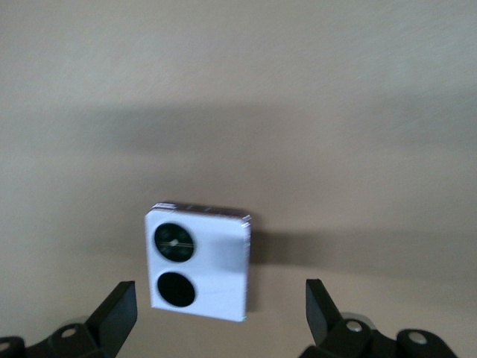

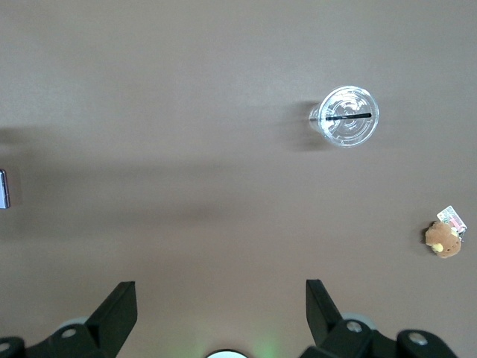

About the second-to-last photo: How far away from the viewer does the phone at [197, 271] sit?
20.1 cm
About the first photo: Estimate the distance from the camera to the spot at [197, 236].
19.2 cm
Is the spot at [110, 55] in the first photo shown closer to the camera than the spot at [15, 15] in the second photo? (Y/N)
Y
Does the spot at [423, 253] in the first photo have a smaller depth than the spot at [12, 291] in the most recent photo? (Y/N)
Y
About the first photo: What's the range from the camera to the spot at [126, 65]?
19.5 cm
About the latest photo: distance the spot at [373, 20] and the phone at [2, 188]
84.1 cm
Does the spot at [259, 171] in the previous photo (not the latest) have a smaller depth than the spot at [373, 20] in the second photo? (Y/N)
Y
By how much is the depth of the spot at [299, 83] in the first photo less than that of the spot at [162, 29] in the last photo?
39.0 cm
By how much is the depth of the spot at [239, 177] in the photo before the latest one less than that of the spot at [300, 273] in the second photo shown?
46.9 cm
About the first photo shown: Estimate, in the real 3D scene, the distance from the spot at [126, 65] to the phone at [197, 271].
15.0 cm
